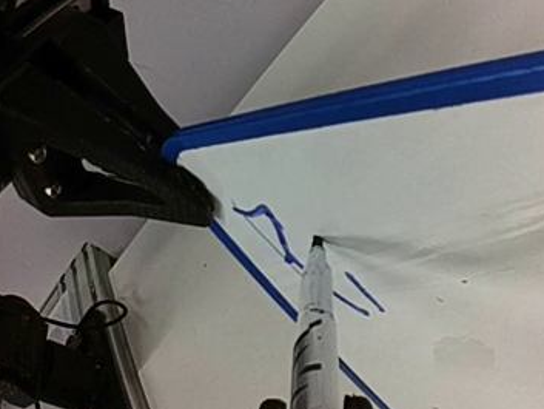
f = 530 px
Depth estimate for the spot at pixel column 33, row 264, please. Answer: 63.5 cm
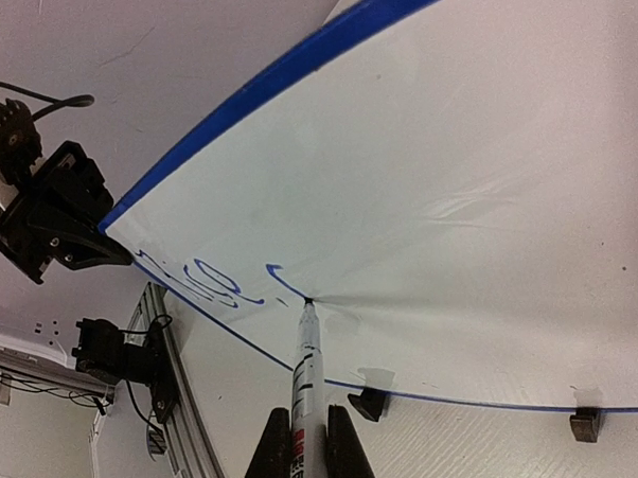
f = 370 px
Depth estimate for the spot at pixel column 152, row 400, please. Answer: 51.7 cm
